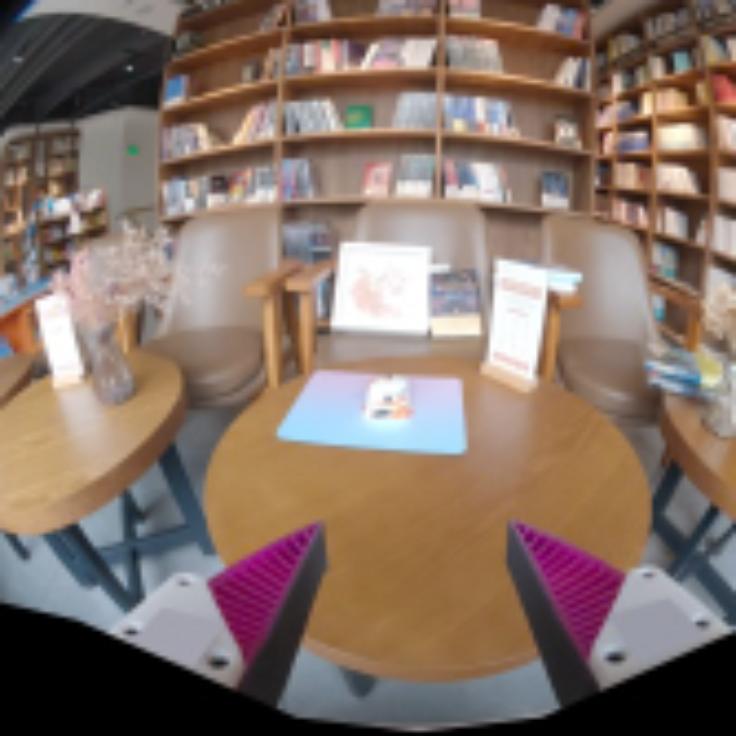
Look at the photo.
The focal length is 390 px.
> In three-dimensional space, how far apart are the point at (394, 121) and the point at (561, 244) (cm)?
119.1 centimeters.
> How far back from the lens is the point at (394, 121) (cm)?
172.3 centimeters.
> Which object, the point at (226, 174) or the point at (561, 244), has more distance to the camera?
The point at (226, 174).
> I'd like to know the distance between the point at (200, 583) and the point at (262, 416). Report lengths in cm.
49.3 centimeters.
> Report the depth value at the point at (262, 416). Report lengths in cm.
57.6 centimeters.
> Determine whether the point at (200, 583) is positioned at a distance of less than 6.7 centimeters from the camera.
No.
